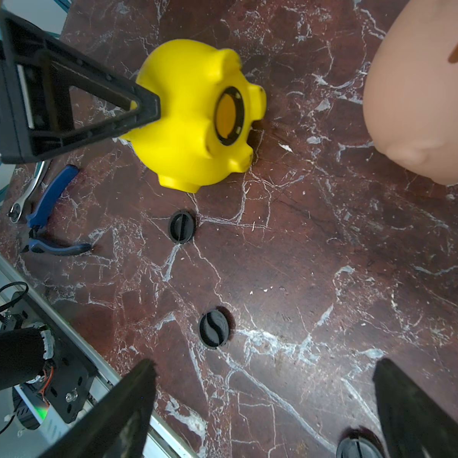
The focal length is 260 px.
Query: Should you shift left or right to be lined up with the black round cap seen at [214, 323]?
[1] left [2] right
Result: [1]
Query: How far ahead of the fingertips, along the gripper's axis, is the black round cap seen at [214, 323]?
[1] 11 inches [2] 5 inches
Result: [2]
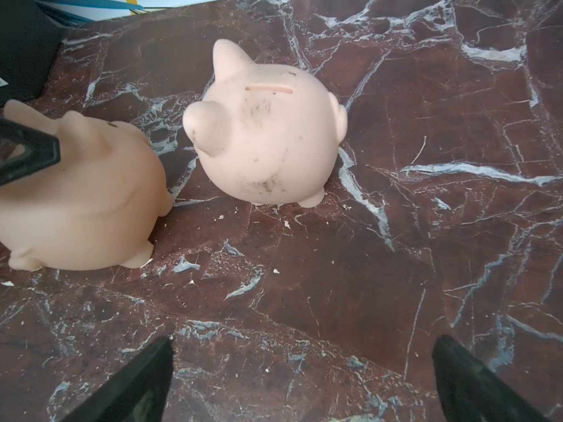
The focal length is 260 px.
Query: Should you shift left or right to be lined up with the peach piggy bank seen at [264, 127]?
[1] left [2] right
Result: [1]
Query: How far ahead of the fingertips, along the gripper's axis, is the peach piggy bank seen at [264, 127]? Round it.
Result: 4 inches
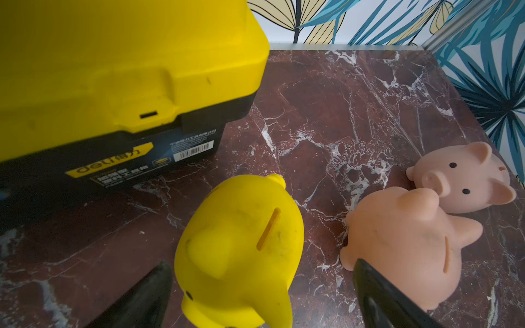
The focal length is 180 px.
Query: Should you shift left or right to be lined up with the peach-orange piggy bank seen at [405, 236]?
[1] left [2] right
Result: [2]
Query: How far ahead of the fingertips, along the gripper's axis, is the peach-orange piggy bank seen at [405, 236]?
[1] 3 inches [2] 2 inches
Result: [1]
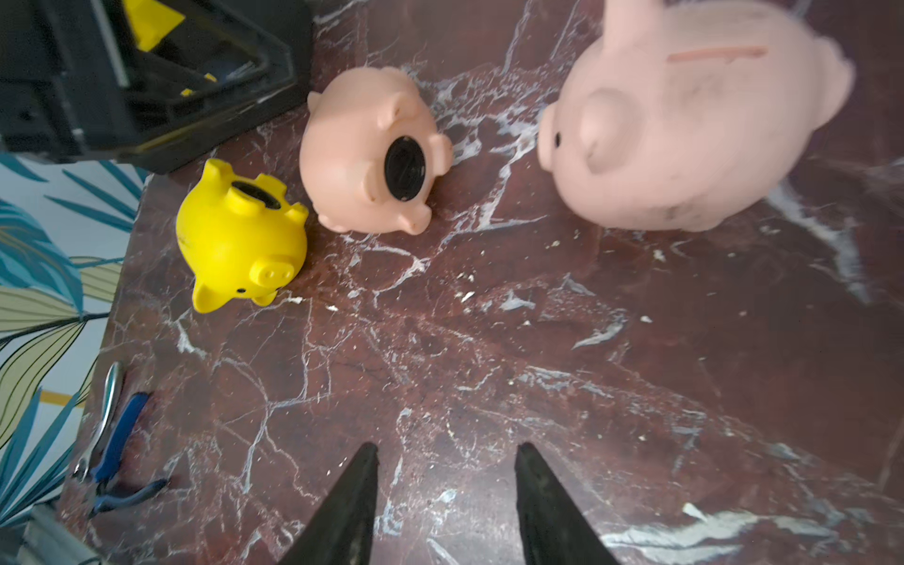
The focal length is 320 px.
Query: Should you shift left or right to be lined up with the small black round disc seen at [406, 163]?
[1] right [2] left
Result: [2]
Query: How far ahead of the fingertips, along the gripper's axis, is the small black round disc seen at [406, 163]?
[1] 2 inches [2] 4 inches [3] 7 inches [4] 15 inches
Result: [3]
